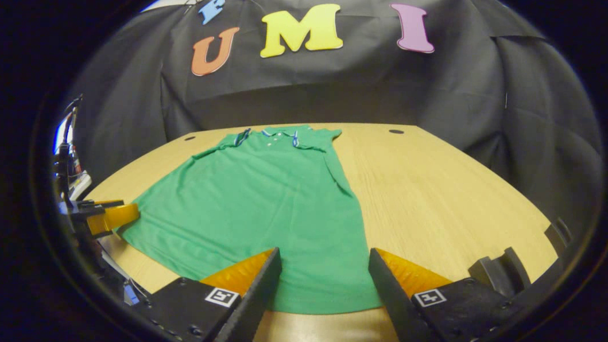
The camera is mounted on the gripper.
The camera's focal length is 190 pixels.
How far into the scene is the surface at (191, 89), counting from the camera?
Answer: approximately 30.7 in
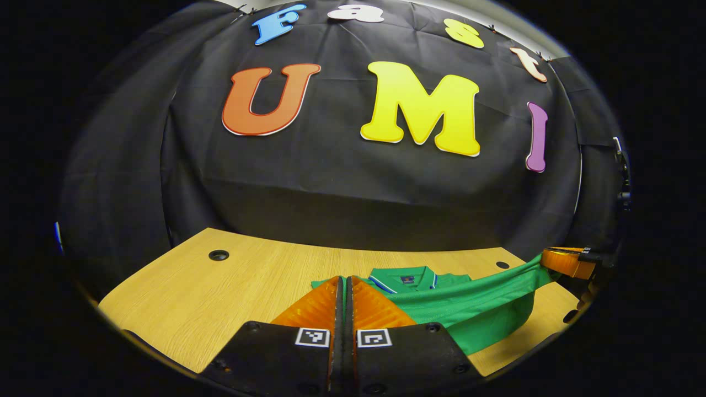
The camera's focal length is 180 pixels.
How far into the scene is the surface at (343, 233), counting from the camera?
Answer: approximately 17.2 in
